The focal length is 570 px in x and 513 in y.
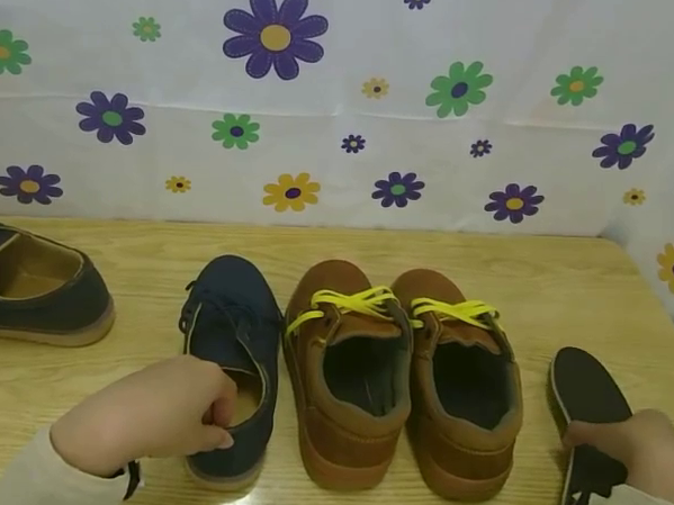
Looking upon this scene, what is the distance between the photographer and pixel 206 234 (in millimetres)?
693

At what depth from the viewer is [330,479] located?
1.600 ft

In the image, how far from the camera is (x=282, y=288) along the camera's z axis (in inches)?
25.01

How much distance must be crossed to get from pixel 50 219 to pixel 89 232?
59mm

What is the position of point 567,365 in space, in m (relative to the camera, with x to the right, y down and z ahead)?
(0.240, 0.130, 0.628)

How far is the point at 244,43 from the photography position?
1.740 ft

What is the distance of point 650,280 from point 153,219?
2.034 feet

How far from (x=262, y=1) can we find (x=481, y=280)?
43.0cm

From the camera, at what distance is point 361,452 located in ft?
1.510

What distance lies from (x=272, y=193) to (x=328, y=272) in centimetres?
13.9

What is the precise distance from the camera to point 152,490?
1.557ft

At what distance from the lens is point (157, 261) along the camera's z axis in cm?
64.7

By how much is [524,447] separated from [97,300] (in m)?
0.436

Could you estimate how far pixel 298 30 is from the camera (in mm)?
528

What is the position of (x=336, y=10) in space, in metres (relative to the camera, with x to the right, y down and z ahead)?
(0.000, -0.251, 0.522)

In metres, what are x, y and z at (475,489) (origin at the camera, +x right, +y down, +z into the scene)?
(0.112, 0.213, 0.491)

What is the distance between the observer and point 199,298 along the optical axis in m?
0.529

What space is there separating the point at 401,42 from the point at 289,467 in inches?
17.88

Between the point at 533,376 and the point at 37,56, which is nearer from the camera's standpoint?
the point at 37,56
